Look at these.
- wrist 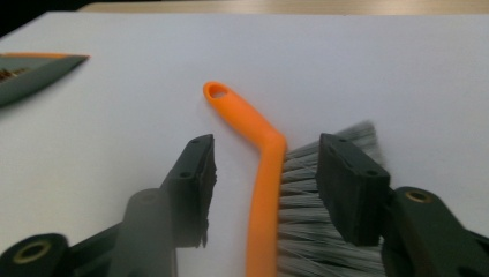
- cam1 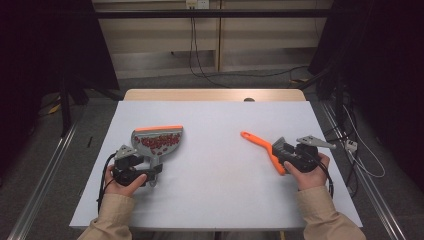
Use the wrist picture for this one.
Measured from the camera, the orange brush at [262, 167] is 17.1 centimeters away.
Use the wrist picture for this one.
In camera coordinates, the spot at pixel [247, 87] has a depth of 24.6 centimeters.
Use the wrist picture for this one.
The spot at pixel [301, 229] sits 13.4 centimeters from the camera.
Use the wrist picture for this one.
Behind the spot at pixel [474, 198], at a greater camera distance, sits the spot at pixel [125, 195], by 4.4 centimeters.
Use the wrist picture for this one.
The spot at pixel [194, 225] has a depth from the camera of 7.3 centimeters.
